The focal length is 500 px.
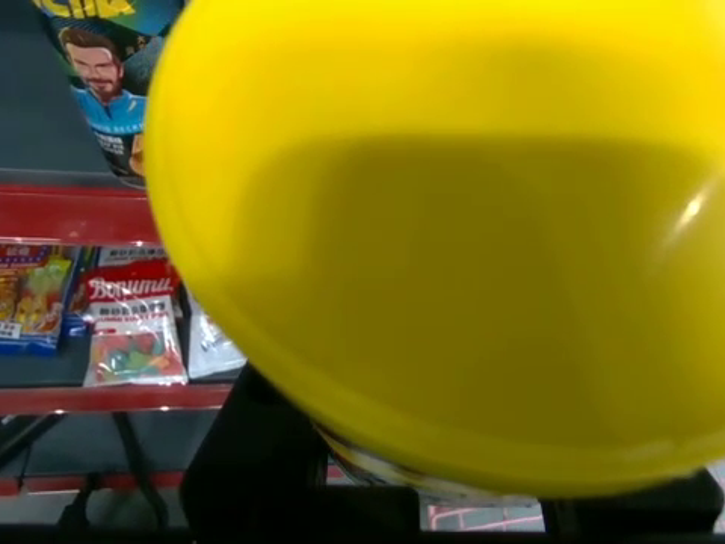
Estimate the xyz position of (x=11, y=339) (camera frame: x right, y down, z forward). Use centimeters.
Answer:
(-45.1, 8.7, 65.1)

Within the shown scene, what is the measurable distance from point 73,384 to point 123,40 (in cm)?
56.9

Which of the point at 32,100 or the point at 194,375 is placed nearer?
the point at 32,100

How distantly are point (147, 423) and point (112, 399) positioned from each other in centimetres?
38.7

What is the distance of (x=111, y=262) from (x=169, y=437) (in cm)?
46.2

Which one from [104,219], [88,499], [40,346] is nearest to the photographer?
[104,219]

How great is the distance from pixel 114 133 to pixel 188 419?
88.3 cm

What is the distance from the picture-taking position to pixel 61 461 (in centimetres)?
97.4

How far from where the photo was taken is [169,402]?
2.278 feet

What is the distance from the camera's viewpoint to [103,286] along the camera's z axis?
0.687 meters

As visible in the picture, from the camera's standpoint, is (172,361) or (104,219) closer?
(104,219)

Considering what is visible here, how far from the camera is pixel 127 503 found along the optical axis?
98.7cm

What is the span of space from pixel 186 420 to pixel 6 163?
82.2 centimetres

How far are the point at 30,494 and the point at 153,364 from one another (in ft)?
1.798

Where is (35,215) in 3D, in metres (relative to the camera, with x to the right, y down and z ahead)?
(-0.205, -0.035, 0.317)

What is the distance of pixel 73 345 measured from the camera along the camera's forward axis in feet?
2.219

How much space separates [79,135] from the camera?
33.8cm

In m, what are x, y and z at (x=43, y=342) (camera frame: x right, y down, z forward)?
(-0.414, 0.091, 0.655)

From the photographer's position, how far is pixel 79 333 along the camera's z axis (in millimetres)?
682

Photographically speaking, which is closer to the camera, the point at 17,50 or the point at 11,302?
the point at 17,50

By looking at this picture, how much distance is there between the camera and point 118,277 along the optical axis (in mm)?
694

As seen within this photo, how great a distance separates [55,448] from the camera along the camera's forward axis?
0.982 meters

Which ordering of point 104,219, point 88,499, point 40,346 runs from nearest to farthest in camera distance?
point 104,219 < point 40,346 < point 88,499
